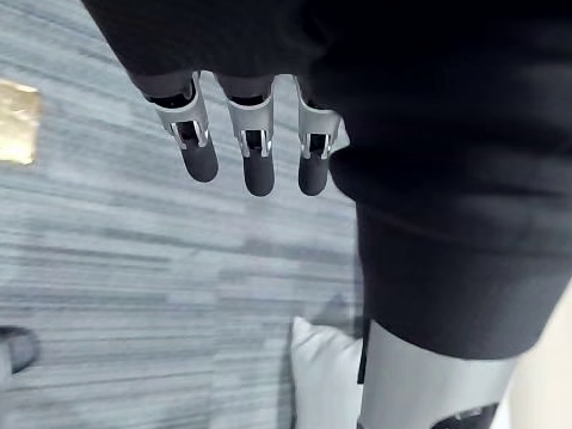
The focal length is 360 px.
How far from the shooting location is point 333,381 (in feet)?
2.20

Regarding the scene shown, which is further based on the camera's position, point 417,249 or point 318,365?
point 318,365

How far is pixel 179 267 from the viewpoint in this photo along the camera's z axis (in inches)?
25.63

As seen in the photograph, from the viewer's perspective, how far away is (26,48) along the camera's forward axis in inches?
23.88

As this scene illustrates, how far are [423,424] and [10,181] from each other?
66.0 centimetres

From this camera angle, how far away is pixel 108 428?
574 millimetres

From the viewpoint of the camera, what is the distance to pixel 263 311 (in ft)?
2.31

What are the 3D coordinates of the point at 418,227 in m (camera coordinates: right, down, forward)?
(0.022, 0.002, 0.057)

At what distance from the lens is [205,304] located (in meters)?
0.66

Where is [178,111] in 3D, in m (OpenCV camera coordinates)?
(-0.036, -0.035, 0.131)

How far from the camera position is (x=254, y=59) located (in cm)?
7.9

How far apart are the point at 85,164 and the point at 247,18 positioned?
62.5 cm

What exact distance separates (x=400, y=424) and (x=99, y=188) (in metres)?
0.64

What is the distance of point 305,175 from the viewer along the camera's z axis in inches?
6.96

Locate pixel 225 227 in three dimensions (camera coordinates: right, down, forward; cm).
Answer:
(-11.3, 2.6, 69.9)

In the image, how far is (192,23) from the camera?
0.07 metres

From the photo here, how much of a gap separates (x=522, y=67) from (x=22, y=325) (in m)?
0.66

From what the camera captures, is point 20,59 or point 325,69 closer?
point 325,69

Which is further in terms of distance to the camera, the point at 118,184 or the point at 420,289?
the point at 118,184

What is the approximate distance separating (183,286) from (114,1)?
616mm

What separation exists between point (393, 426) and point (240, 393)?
0.67 meters
